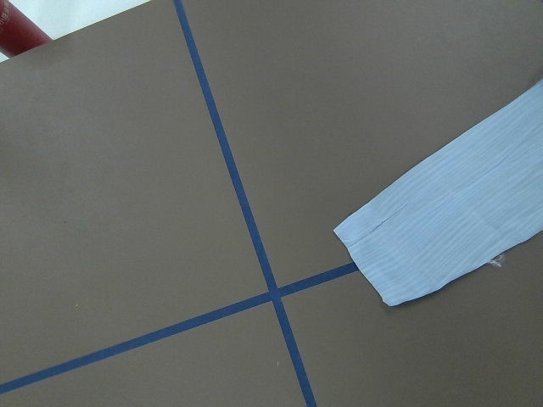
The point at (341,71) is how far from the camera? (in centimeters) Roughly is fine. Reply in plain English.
The distance from the camera to the point at (341,71) is 46 cm.

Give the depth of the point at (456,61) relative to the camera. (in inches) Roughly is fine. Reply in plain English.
The distance from the camera to the point at (456,61) is 18 in.

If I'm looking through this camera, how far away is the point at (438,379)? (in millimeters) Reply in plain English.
The distance between the lens and the point at (438,379) is 395 mm.

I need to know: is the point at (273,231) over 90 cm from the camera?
no

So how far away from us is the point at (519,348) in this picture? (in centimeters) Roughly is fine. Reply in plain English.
The point at (519,348) lies at roughly 39 cm from the camera.

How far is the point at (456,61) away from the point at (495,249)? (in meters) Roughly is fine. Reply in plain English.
A string stretched from the point at (456,61) to the point at (495,249) would measure 0.21 m.

